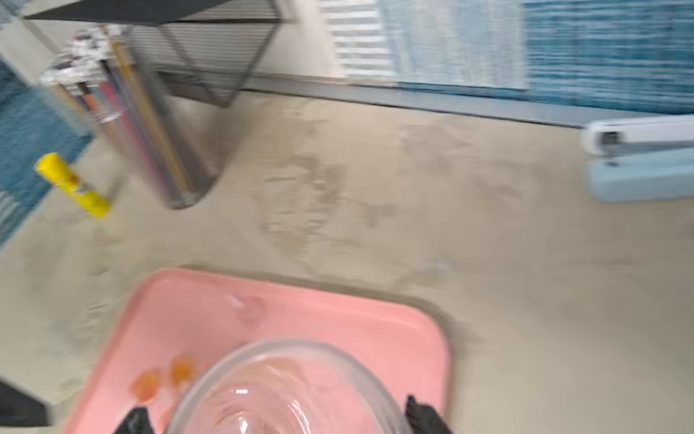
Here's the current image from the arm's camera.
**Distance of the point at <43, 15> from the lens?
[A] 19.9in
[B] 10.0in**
A

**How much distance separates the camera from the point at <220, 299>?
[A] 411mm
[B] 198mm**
A

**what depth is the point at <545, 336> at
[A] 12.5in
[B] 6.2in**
A

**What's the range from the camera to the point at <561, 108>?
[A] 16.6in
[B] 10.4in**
A

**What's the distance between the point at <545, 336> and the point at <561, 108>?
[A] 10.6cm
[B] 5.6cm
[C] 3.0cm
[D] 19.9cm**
D

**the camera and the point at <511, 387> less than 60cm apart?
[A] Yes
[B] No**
A

